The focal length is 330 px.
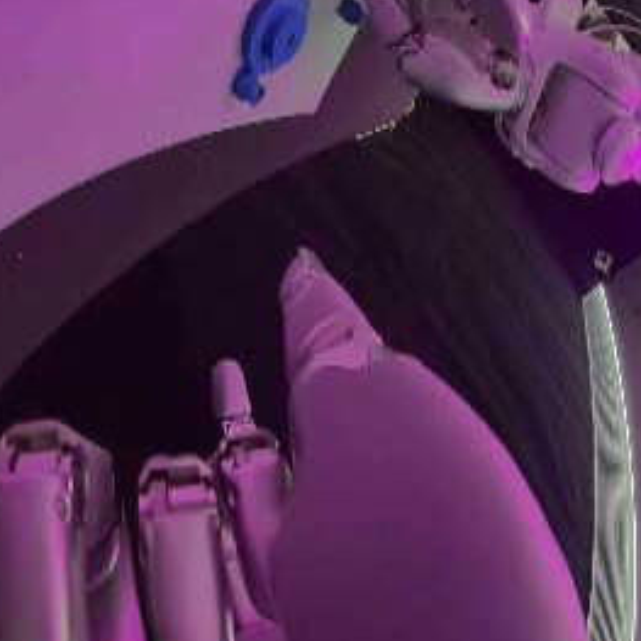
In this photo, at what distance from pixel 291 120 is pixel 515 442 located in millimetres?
1084

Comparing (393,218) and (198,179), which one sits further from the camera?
(393,218)

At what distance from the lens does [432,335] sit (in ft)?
3.423

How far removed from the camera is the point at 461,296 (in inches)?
48.26

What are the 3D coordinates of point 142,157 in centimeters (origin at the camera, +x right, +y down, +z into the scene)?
(-13.3, -10.6, 22.9)

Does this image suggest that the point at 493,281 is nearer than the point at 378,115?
No

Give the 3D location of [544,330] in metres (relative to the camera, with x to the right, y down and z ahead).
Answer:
(1.154, -0.016, 1.499)

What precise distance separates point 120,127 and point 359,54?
0.316 m

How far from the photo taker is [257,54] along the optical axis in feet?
0.740

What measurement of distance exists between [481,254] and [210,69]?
1.505 m

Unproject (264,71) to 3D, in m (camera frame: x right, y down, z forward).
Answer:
(-0.043, -0.160, 0.243)

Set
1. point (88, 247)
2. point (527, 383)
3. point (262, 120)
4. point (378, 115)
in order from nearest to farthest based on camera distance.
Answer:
point (88, 247) → point (262, 120) → point (378, 115) → point (527, 383)

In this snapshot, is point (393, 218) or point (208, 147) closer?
point (208, 147)

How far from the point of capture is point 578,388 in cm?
146.5

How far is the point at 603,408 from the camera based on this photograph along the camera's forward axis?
1.447m

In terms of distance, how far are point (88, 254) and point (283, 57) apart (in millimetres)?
196

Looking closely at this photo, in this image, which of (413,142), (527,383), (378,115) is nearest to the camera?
(378,115)

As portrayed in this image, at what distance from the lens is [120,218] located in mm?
248

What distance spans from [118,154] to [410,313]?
3.102ft

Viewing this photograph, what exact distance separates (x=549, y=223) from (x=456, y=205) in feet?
4.343

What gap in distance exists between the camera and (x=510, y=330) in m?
1.310

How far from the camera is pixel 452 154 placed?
1.863 m

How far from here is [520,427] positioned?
3.476ft
